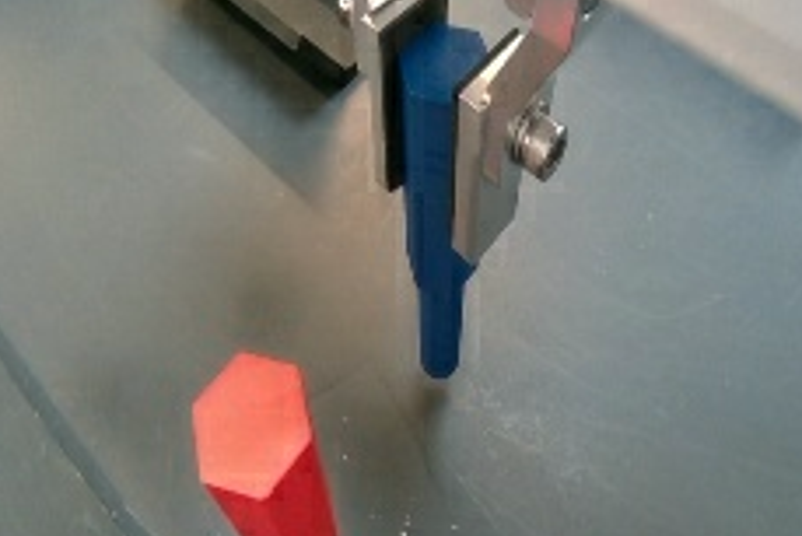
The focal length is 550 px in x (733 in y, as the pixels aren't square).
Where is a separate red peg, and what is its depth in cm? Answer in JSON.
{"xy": [257, 453], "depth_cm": 9.7}
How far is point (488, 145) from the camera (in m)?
0.120
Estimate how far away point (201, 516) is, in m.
0.191
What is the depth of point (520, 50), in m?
0.111
